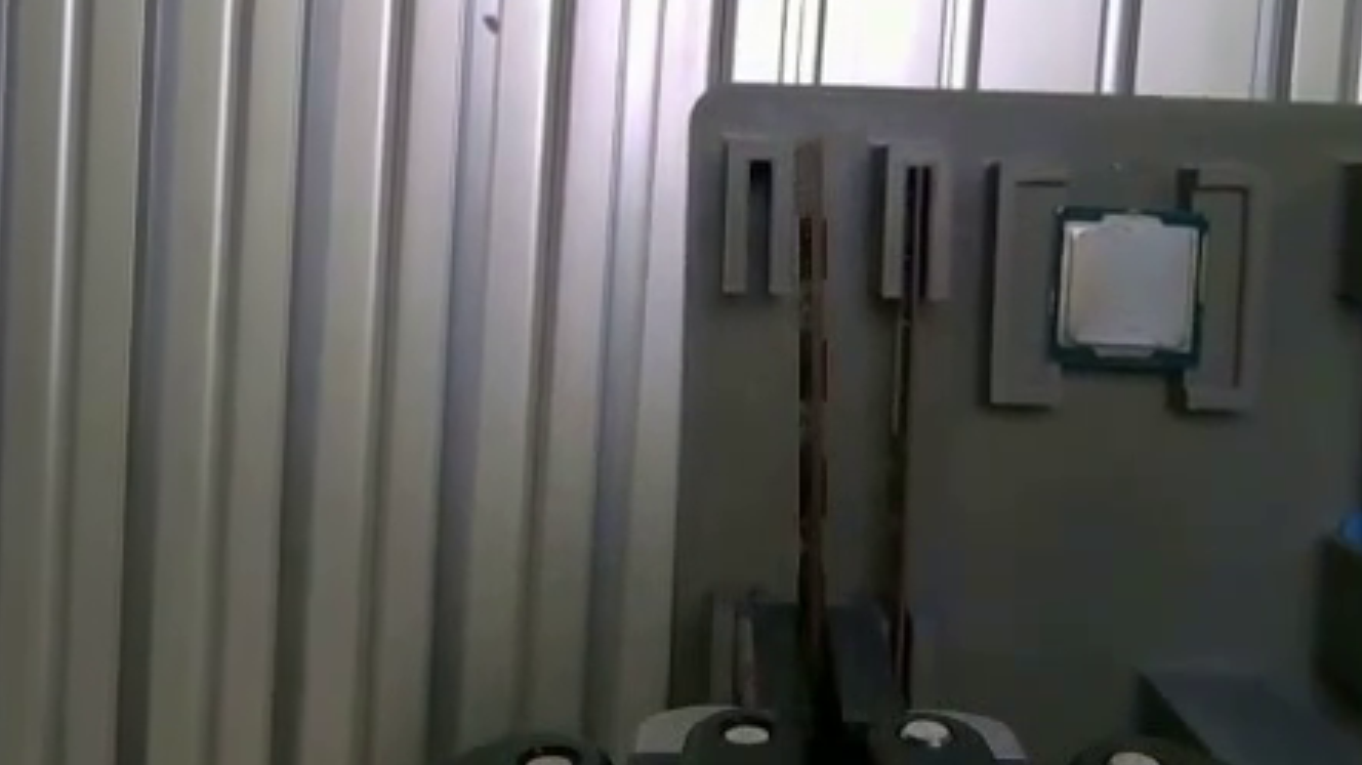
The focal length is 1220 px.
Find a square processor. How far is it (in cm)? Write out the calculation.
Location: (1126, 262)
Edges: (1125, 366), (1130, 209)
Span in pixels = √((1130 − 1125)² + (366 − 209)²) = 157 px
Real span ≈ 3.7 cm
Distance from the camera = focal length × real span / span in pixels = 1220 × 3.7 / 157 = 28.8 cm
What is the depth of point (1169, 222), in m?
0.284
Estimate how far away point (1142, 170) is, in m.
0.293
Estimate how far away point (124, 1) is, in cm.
29.8
